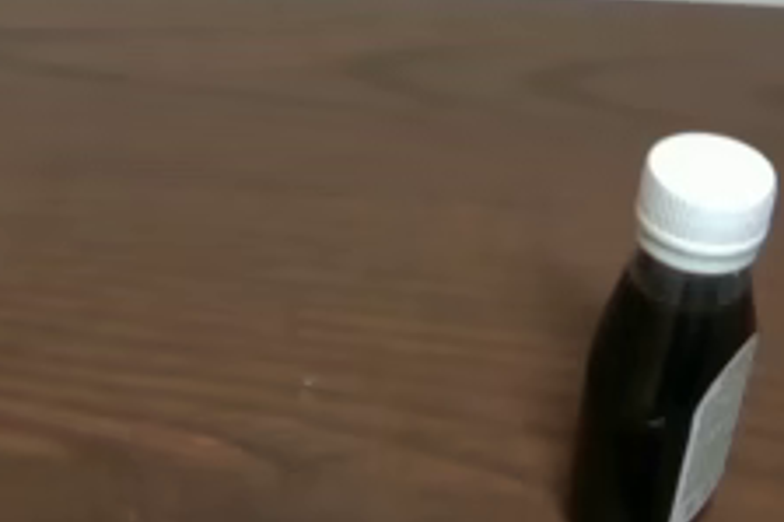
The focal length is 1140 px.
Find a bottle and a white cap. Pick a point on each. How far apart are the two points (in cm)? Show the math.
Bottle: at (677, 338), depth ≈ 26.8 cm
White cap: at (708, 180), depth ≈ 25.6 cm
Offset across the image ≈ 3.8 cm
Depth offset = 26.8 - 25.6 = 1.2 cm
Straight-line distance = √(offset across the image² + depth offset²) = √(3.8² + 1.2²) = 4.0 cm
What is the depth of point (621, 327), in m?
0.276
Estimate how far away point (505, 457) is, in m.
0.332
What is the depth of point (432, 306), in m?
0.390
